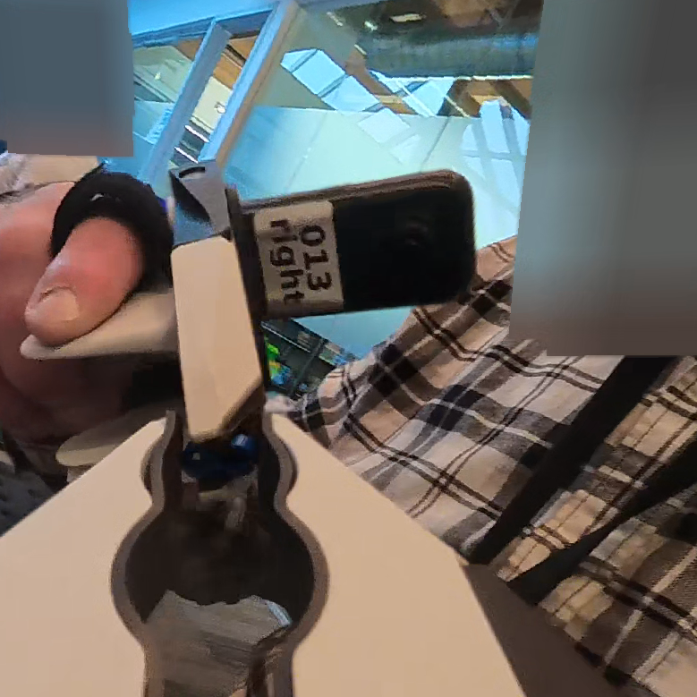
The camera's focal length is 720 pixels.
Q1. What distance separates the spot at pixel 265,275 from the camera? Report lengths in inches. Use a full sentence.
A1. The distance from the camera to the spot at pixel 265,275 is 11.4 in.

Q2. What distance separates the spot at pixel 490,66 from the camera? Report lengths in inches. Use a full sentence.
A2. The distance from the camera to the spot at pixel 490,66 is 164.1 in.

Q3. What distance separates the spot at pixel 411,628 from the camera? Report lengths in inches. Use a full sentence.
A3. The distance from the camera to the spot at pixel 411,628 is 3.2 in.

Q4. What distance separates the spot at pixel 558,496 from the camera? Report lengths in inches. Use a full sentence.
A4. The distance from the camera to the spot at pixel 558,496 is 11.6 in.

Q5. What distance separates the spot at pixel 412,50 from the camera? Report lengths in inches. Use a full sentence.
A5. The distance from the camera to the spot at pixel 412,50 is 178.5 in.

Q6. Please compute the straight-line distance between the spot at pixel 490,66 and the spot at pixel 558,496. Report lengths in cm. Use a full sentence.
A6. Measured in 3D, the distance from the spot at pixel 490,66 to the spot at pixel 558,496 is 415.0 cm.

